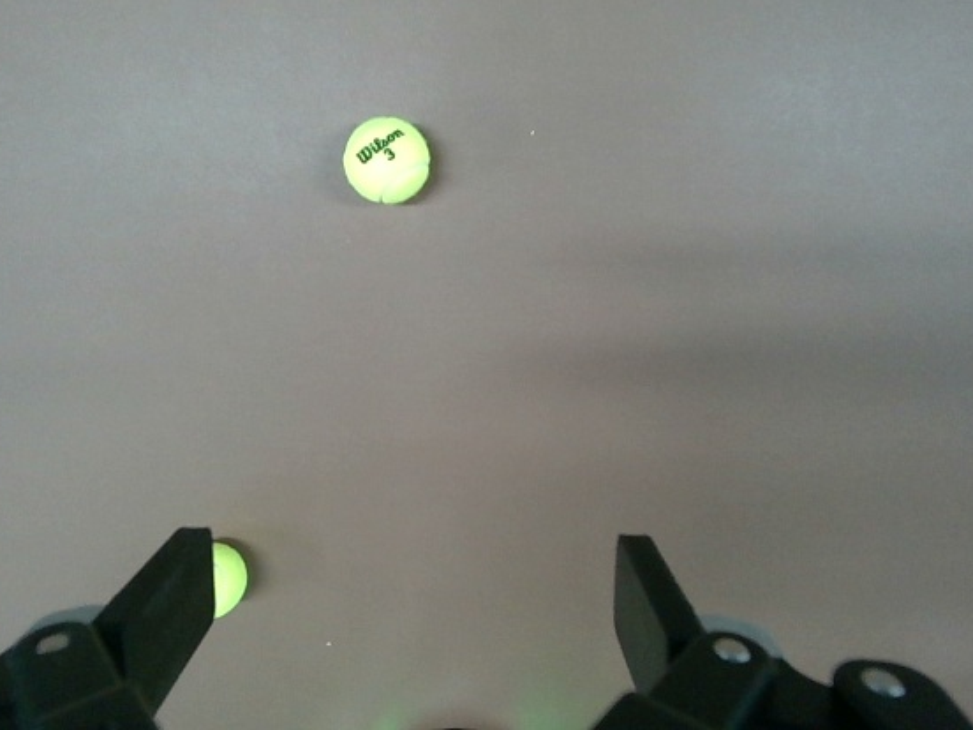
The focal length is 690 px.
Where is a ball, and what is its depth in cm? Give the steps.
Location: (388, 152)
Opposite edges: (386, 117), (386, 203)
Apparent size = 203 - 117 = 86 px
Physical size ≈ 6.7 cm
Depth = focal length × physical size / apparent size = 690 × 6.7 / 86 = 53.8 cm
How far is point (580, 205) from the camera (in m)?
0.59
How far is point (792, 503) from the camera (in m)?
0.64
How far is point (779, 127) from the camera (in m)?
0.57
